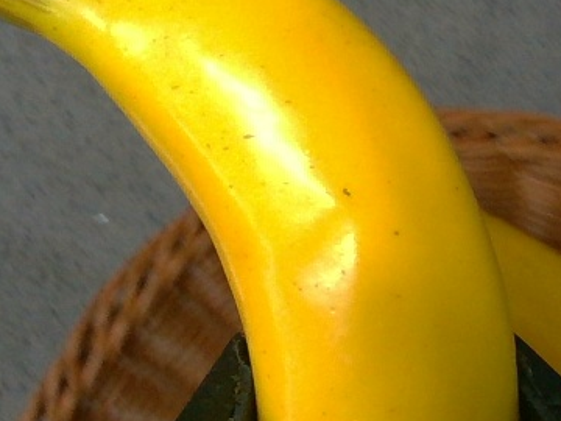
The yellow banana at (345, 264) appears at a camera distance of 7 cm.
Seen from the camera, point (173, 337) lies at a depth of 21 cm.
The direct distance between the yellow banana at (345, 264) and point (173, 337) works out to 15 cm.
